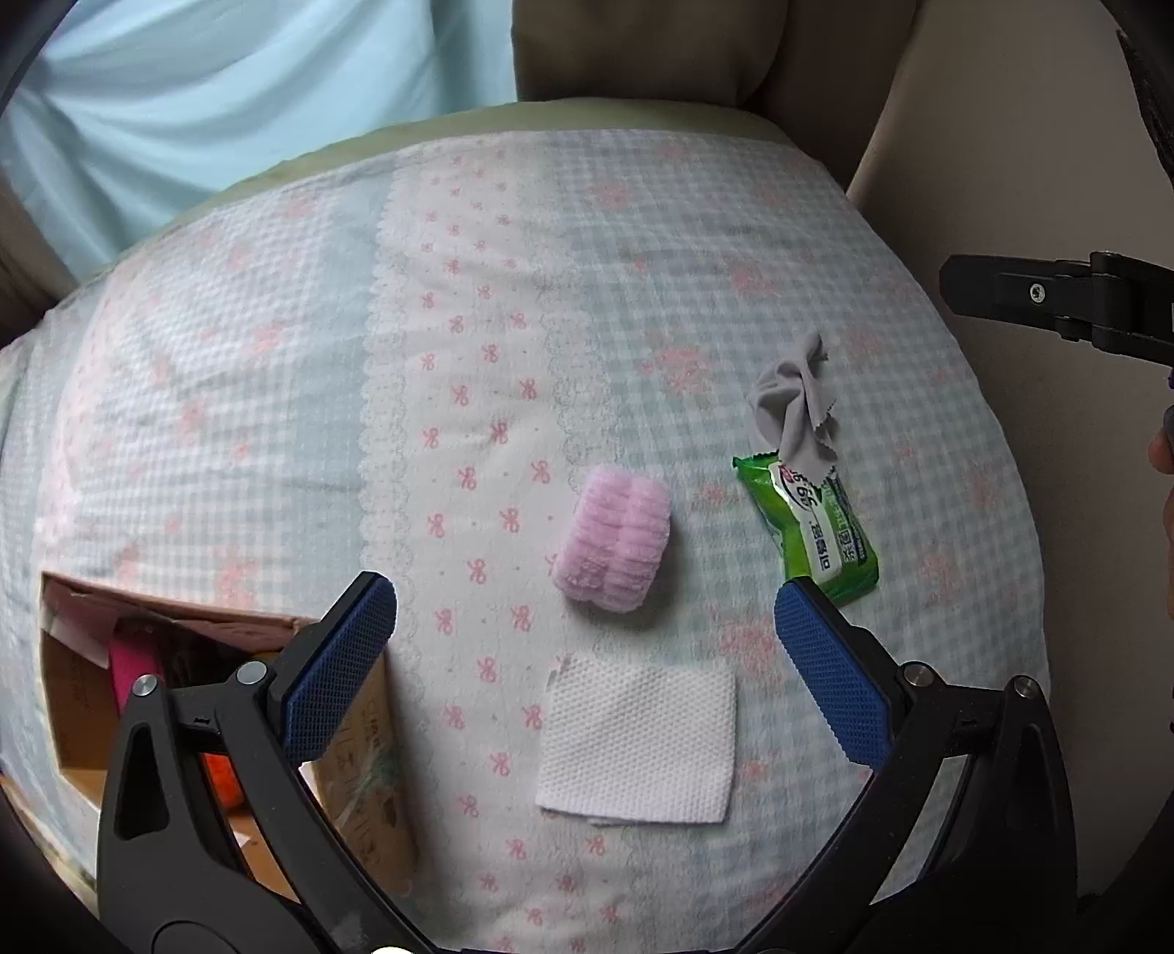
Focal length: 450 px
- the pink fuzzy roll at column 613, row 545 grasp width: 5 centimetres.
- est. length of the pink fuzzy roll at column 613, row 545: 8 centimetres.
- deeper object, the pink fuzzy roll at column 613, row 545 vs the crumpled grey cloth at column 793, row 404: The crumpled grey cloth.
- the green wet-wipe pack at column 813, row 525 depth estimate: 24 centimetres.
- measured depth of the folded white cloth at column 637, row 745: 22 centimetres.
